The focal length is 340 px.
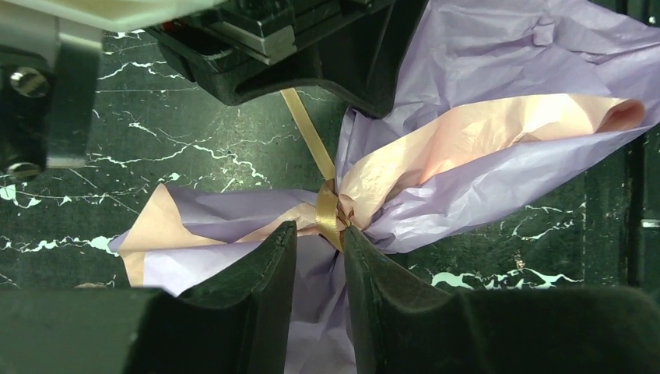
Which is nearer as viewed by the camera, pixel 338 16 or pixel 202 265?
pixel 338 16

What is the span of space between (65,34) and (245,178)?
180 mm

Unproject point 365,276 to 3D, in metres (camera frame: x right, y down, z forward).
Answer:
(0.011, 0.022, 0.085)

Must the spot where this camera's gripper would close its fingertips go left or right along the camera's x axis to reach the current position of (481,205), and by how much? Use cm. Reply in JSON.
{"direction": "right", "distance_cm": 7.4}

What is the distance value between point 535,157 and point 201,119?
0.22 meters

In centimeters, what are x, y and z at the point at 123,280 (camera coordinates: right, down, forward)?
(-16.0, 7.2, 26.6)

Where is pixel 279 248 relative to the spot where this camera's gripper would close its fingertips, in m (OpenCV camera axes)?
(-0.012, 0.001, -0.041)

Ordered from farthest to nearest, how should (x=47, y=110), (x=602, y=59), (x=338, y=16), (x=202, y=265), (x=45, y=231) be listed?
(x=45, y=231) → (x=602, y=59) → (x=202, y=265) → (x=338, y=16) → (x=47, y=110)

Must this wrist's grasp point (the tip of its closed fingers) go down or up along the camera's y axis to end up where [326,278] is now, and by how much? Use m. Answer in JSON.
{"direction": "down", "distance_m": 0.028}

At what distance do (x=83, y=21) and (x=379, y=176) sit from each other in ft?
0.40

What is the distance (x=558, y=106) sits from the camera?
0.15 metres

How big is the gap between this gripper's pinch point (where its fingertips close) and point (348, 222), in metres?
0.02

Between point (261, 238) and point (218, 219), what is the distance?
0.072 ft

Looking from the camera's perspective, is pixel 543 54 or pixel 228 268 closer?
pixel 228 268

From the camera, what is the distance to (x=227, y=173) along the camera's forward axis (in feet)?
0.83

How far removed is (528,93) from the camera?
0.19m

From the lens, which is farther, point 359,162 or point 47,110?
point 359,162

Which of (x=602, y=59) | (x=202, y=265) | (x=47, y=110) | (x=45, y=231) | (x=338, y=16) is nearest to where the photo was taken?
(x=47, y=110)

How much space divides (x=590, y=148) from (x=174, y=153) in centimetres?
26.1

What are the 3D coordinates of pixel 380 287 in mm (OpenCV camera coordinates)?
(13, 22, 77)

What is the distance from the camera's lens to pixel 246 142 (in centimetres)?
25.0

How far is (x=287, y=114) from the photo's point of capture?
0.24 meters

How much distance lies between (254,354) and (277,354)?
0.103ft

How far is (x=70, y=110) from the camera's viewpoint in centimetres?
7.8

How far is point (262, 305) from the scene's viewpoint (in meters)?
0.07

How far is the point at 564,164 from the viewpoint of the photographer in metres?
0.15

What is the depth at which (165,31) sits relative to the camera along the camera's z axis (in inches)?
3.96
